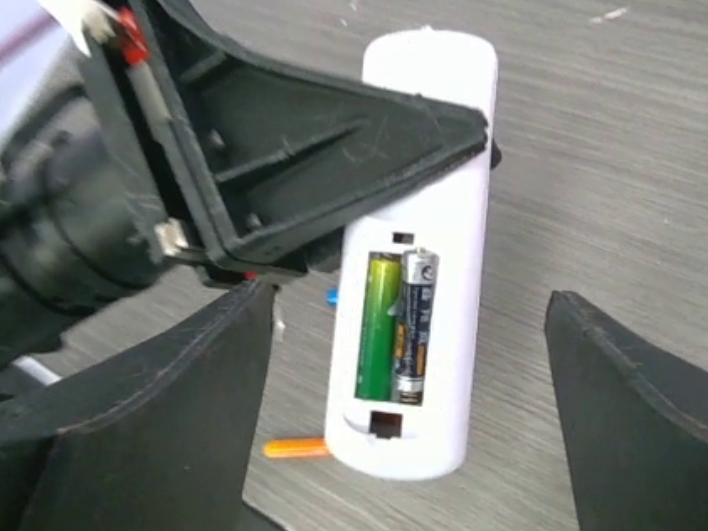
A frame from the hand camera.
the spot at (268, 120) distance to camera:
20.7 centimetres
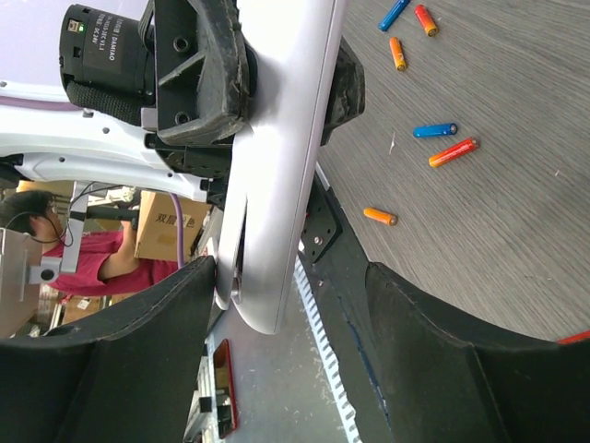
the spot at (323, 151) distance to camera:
49.8 centimetres
